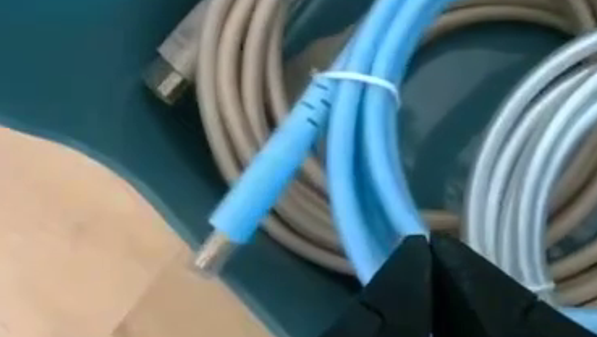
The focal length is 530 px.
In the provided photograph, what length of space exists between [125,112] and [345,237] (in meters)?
0.088

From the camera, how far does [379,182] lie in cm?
12.3

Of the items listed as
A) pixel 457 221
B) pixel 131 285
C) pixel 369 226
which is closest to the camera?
pixel 369 226

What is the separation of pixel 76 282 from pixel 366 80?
0.571 feet

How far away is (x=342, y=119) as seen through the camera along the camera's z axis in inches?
5.00

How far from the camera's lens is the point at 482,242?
13.7 centimetres

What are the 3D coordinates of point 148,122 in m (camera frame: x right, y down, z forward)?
(-0.048, -0.015, 0.178)

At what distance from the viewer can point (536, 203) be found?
0.134 meters

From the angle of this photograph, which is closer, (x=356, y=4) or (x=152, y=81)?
(x=152, y=81)

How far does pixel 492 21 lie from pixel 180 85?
0.368 feet

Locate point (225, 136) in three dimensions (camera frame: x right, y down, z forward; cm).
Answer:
(-2.2, -1.0, 16.6)

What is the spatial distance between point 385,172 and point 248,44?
0.069 meters

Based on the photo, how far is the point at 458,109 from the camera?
18.7 cm

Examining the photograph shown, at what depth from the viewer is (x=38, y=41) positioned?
15.3 cm

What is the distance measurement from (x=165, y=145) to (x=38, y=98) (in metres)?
0.041

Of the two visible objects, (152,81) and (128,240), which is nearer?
(152,81)

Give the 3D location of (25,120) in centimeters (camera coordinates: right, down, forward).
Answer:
(-6.7, -1.2, 14.0)

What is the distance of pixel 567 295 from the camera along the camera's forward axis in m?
0.146

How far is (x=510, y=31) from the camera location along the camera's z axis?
183 mm

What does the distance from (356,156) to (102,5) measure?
0.095m

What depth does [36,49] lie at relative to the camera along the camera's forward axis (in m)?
0.152

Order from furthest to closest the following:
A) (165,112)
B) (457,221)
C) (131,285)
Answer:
(131,285) → (165,112) → (457,221)

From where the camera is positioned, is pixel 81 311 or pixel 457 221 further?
pixel 81 311
